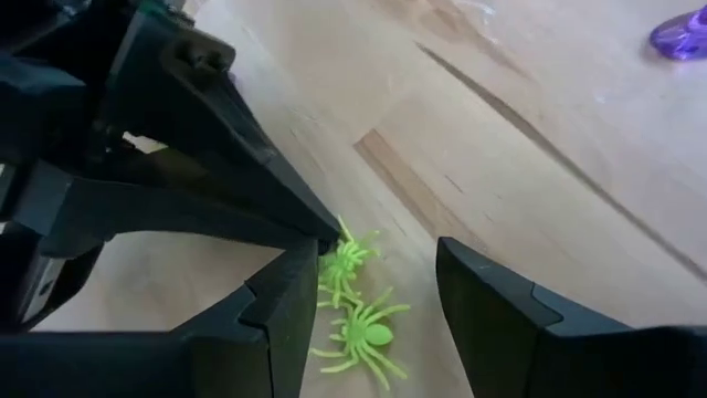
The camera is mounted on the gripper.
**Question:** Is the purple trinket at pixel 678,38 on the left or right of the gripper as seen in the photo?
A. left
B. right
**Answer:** B

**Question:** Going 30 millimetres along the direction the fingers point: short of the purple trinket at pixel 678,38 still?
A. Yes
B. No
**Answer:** B

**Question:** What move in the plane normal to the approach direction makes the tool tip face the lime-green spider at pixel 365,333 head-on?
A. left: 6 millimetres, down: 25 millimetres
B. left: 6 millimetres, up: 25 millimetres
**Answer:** A

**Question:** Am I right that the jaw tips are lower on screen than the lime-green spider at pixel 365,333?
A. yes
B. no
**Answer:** B

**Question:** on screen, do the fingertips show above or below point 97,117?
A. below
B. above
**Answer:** A

